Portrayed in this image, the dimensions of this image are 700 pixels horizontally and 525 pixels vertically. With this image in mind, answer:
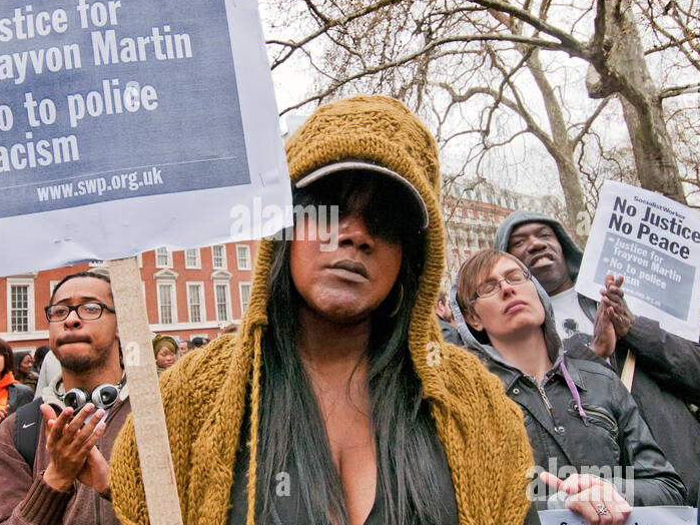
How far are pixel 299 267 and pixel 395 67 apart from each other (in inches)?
352

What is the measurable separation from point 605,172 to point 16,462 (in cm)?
1892

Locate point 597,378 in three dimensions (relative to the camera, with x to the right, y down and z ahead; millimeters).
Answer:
(964, 457, 2947)

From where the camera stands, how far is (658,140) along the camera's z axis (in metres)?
9.15

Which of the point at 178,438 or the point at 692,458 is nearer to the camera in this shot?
the point at 178,438

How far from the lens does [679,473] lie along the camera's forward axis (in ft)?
10.3

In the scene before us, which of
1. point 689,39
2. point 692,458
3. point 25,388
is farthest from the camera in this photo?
point 689,39

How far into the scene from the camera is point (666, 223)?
3.75 metres

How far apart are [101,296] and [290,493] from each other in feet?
5.46

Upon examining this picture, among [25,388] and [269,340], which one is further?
[25,388]

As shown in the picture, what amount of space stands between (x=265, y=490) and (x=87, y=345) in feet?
5.17

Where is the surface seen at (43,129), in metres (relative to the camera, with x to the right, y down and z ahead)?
(-0.67, -0.29, 1.53)

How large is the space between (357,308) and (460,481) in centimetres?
41

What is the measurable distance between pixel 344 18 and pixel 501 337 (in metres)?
6.27

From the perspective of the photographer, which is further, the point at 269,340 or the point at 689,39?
the point at 689,39

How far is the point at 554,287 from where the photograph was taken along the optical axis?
3.96 metres

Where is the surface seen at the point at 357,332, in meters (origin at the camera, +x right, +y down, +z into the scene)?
(0.01, 0.17, 1.74)

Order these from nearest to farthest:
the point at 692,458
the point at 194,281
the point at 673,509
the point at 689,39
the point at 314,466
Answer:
the point at 314,466 < the point at 673,509 < the point at 692,458 < the point at 689,39 < the point at 194,281

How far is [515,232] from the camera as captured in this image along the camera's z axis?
13.2 feet

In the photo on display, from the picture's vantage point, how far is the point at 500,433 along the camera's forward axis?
1664 millimetres

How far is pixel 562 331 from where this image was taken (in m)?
3.85

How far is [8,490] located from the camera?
7.70 feet

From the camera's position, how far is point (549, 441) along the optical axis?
2.69 metres
